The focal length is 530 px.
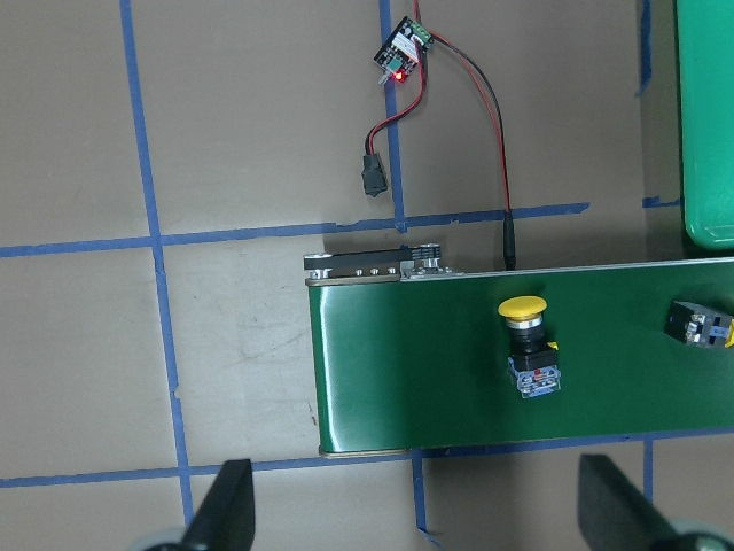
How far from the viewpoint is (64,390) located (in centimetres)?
53.8

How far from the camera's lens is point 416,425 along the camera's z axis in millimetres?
468

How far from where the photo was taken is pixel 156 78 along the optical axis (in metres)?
0.499

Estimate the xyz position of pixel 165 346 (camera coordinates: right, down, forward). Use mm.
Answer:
(-205, 68, 533)

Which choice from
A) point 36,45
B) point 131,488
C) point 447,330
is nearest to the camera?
point 447,330

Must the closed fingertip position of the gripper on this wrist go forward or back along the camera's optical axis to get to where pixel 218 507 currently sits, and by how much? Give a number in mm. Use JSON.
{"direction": "back", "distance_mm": 41}

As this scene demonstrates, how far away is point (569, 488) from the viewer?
556mm

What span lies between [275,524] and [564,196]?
44.6cm

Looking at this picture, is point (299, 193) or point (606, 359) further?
point (299, 193)

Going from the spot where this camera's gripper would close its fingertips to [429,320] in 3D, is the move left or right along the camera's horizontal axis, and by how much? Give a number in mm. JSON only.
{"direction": "right", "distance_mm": 39}

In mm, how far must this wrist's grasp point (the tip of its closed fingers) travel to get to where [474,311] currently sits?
308

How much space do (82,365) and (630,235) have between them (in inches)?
22.08

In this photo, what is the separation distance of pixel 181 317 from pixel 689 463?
544 mm

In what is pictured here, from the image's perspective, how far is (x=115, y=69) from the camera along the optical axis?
19.59 inches

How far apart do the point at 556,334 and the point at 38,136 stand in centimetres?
51.3

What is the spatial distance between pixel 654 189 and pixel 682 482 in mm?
308

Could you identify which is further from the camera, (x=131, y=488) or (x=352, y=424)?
(x=131, y=488)

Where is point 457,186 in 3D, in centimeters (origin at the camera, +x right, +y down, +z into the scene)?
(8.4, -8.8, 51.5)

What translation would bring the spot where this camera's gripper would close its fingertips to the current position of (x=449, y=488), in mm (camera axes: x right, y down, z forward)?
(70, 162, 394)

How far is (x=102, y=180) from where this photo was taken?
1.676 feet

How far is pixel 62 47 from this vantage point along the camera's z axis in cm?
49.4

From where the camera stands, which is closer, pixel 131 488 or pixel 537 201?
pixel 537 201

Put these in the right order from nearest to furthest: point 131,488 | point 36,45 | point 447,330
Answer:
point 447,330
point 36,45
point 131,488

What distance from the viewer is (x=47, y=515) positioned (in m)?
0.555

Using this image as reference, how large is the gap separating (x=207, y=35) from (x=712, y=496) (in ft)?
2.266

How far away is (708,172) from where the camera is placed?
0.511 meters

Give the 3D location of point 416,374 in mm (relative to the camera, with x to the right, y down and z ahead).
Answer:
(41, 85, 463)
